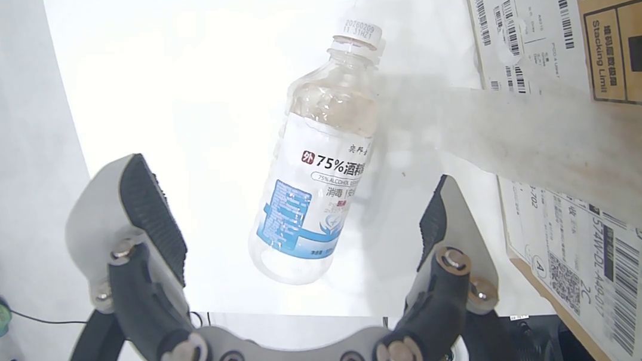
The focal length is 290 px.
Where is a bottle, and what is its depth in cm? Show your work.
Location: (322, 151)
Endpoints: (287, 283), (356, 20)
Apparent span = sqrt((356 - 287)**2 + (283 - 20)**2) = 272 px
Physical span ~ 17.3 cm
Distance from the camera = focal length * physical span / apparent span = 290 * 17.3 / 272 = 18.4 cm
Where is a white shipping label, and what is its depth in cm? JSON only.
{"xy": [524, 9], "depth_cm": 13.0}
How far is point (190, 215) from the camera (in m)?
0.273
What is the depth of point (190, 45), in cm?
22.9
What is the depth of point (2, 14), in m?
0.925
